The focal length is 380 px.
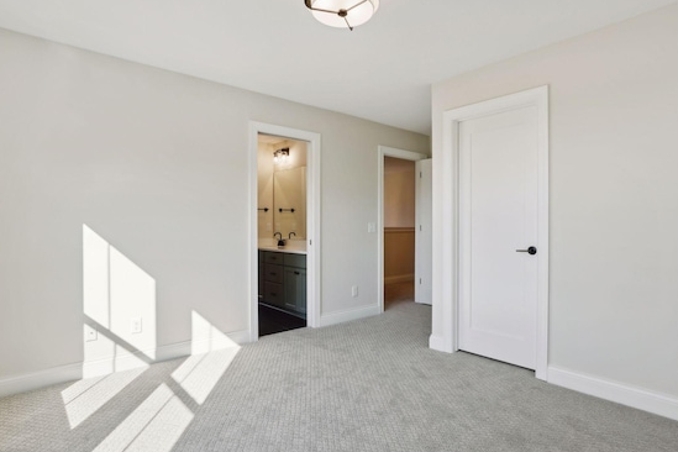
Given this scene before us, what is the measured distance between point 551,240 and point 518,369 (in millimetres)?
1053

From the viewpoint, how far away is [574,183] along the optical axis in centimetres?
267

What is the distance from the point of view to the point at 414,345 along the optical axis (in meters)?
3.58

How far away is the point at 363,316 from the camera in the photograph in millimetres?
4627

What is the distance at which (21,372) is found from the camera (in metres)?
2.58

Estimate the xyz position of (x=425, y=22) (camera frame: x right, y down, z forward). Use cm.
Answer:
(56, -131, 252)

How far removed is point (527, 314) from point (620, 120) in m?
1.49

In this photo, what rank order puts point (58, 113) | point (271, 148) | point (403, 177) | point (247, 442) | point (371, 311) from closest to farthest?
1. point (247, 442)
2. point (58, 113)
3. point (371, 311)
4. point (271, 148)
5. point (403, 177)

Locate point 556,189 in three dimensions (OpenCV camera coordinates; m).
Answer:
(1.56, -0.26, 2.76)

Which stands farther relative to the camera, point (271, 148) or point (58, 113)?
point (271, 148)

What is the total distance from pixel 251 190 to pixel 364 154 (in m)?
1.63

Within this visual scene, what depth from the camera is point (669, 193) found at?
7.49 ft

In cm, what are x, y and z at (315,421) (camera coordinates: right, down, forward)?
(-14, 113, 217)

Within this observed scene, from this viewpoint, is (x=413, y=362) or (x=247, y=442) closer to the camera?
(x=247, y=442)

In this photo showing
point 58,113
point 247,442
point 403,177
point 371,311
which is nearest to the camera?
point 247,442

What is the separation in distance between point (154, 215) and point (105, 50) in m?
1.26

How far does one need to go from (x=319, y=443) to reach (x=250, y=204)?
7.55 feet

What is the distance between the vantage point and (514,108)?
3.04 m

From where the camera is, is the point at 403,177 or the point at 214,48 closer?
the point at 214,48

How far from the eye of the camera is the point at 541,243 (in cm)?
282

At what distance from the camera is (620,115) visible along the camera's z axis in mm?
2474

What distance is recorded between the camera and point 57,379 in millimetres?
2704

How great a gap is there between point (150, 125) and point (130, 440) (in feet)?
7.56
